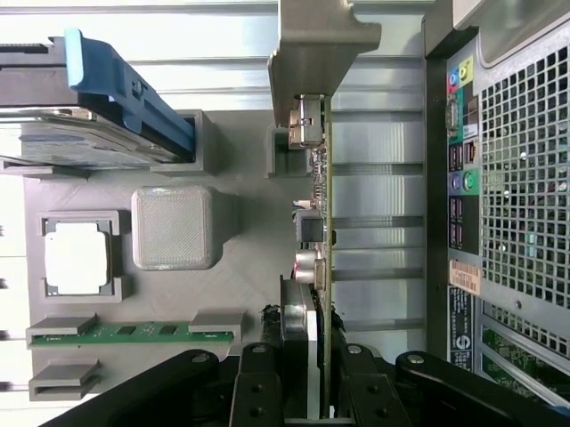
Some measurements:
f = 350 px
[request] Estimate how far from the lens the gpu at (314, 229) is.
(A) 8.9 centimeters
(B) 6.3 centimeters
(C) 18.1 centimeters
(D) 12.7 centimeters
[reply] (D)
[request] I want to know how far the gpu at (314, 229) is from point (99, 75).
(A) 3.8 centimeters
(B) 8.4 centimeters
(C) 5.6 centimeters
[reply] (B)
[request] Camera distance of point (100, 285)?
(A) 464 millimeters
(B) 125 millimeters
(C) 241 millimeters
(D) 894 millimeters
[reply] (C)
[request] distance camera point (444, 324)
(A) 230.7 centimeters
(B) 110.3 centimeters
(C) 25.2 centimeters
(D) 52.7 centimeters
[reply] (C)
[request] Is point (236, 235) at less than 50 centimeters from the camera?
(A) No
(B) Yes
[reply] (B)
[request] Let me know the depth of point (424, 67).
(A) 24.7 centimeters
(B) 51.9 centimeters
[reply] (A)
